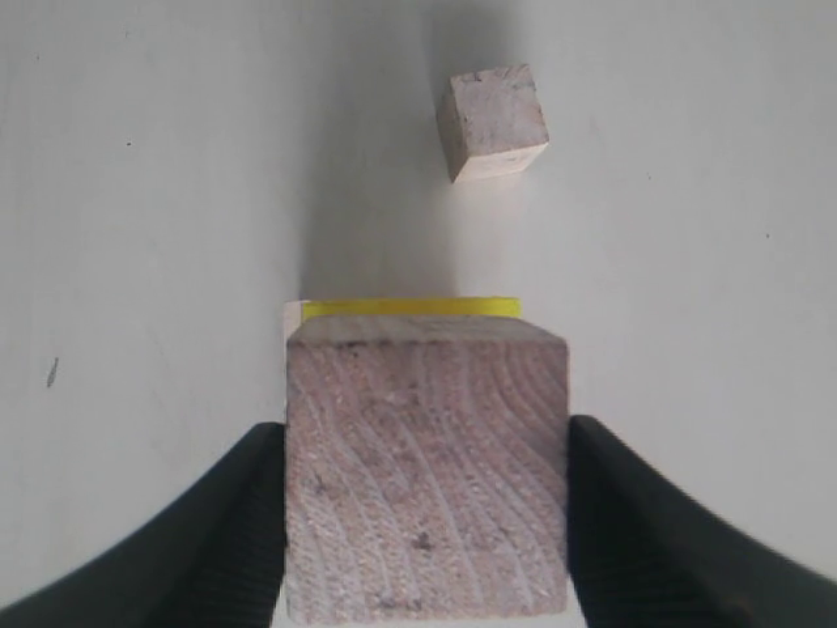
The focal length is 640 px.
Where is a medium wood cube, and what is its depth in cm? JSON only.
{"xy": [489, 117], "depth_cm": 29.2}
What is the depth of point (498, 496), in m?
0.101
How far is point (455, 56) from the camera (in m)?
0.339
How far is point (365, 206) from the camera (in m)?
0.321
